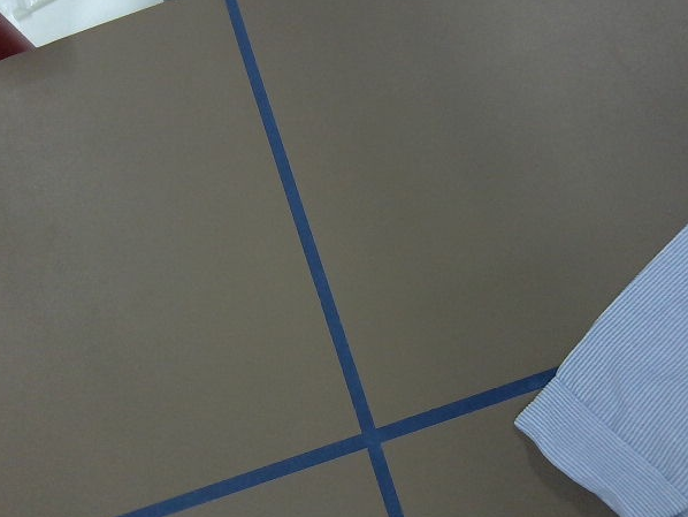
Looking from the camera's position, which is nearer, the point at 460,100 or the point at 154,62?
the point at 460,100

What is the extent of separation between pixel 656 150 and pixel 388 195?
0.675 feet

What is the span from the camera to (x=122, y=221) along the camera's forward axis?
42.6 cm

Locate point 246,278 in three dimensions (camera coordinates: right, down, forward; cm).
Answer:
(-7.4, 1.5, 40.8)

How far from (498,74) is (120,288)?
1.129 ft

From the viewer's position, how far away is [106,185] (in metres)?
0.435

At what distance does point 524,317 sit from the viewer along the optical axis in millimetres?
386

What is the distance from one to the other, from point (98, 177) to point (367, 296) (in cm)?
24.1

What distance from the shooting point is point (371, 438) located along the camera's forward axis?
37.5 centimetres

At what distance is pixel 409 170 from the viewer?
418 mm

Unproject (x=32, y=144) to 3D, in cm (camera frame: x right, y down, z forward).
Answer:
(-26.3, -9.6, 44.8)

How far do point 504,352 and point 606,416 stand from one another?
0.253 feet

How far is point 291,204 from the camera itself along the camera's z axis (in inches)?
16.51

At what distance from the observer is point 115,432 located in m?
0.389

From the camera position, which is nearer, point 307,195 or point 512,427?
point 512,427

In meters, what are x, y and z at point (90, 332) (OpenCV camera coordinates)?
(-0.194, 0.056, 0.407)

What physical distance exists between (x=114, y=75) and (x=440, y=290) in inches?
12.98

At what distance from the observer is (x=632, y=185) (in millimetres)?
402

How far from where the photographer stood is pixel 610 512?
35.3 centimetres

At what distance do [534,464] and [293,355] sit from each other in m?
0.181

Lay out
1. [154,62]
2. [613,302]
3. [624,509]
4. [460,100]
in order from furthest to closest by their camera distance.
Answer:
[154,62] > [460,100] > [613,302] > [624,509]

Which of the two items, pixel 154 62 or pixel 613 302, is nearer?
pixel 613 302

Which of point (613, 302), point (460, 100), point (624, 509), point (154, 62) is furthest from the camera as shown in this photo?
point (154, 62)
